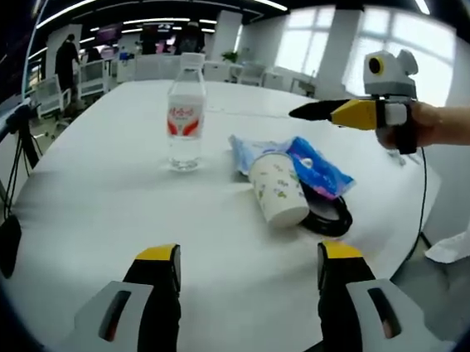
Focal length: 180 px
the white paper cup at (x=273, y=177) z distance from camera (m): 0.206
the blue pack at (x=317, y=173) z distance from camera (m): 0.276
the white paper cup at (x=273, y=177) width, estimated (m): 0.054
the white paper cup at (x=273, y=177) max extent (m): 0.096
